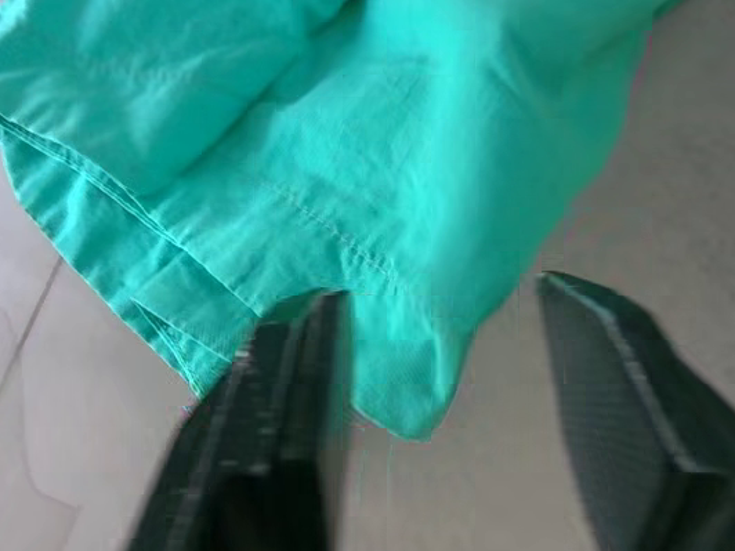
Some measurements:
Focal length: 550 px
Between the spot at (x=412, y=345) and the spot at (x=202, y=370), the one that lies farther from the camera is the spot at (x=202, y=370).
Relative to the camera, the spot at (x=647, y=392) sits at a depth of 63 millimeters.
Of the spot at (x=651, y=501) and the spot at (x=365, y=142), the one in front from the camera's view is the spot at (x=651, y=501).
